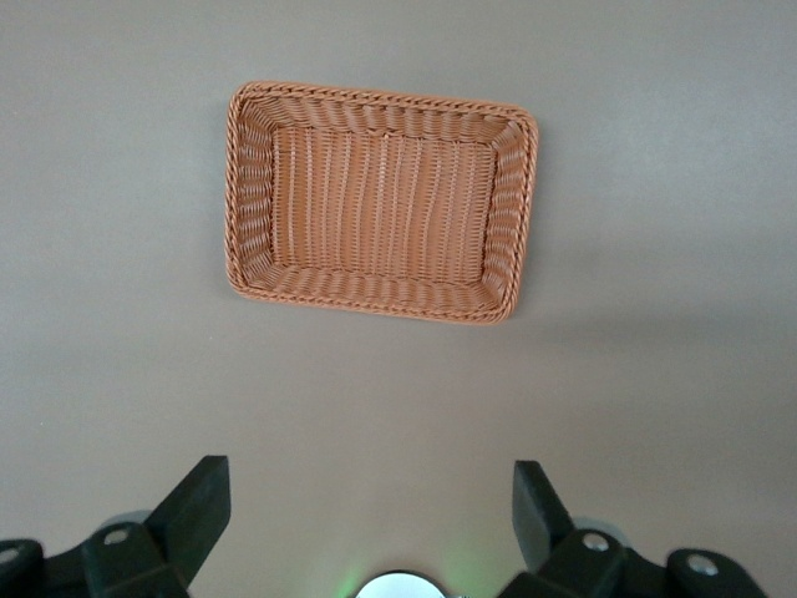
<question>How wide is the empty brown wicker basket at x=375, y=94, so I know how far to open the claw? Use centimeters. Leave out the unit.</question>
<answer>24.5</answer>
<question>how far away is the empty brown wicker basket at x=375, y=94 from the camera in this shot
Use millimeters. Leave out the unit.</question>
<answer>516</answer>
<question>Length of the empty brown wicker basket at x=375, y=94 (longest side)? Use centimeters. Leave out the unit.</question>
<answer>34.3</answer>
